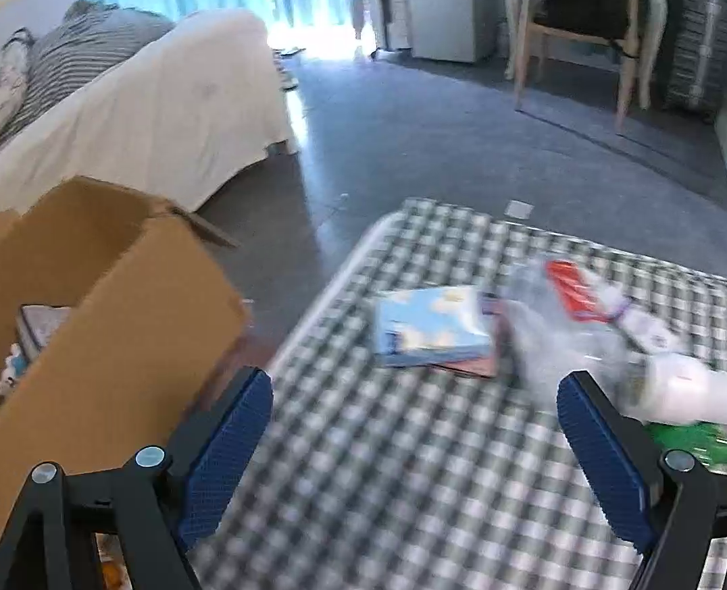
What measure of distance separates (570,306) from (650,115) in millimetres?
1875

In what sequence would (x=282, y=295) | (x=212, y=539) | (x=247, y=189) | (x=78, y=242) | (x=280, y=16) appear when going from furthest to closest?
(x=280, y=16) > (x=247, y=189) > (x=282, y=295) > (x=78, y=242) > (x=212, y=539)

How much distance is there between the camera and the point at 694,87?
1287 mm

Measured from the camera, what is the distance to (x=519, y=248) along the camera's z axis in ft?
1.09

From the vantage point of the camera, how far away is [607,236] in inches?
40.45

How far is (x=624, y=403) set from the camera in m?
0.21

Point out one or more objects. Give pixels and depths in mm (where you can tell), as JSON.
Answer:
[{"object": "checked tablecloth", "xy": [417, 516], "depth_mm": 216}, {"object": "clear plastic bag", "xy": [565, 320]}, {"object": "box", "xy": [99, 320], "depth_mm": 229}, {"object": "white bottle", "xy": [700, 397], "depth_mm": 175}, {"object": "chair", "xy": [582, 3], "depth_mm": 1036}, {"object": "blue packet", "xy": [434, 325], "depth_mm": 270}]

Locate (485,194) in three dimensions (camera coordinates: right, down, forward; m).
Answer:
(0.378, -0.314, 1.235)

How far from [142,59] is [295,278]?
2.680 ft

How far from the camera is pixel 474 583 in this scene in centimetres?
18.1

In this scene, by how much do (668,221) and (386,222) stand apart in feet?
3.64

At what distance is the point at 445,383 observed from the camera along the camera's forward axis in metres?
0.27

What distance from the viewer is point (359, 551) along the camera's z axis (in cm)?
20.5

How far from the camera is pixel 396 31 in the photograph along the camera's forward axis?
2075 millimetres

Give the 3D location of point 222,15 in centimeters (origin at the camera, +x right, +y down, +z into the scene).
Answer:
(-49.8, -89.5, 109.5)

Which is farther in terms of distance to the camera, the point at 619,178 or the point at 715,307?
the point at 619,178

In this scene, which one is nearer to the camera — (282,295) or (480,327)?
(480,327)

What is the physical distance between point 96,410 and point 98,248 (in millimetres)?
280
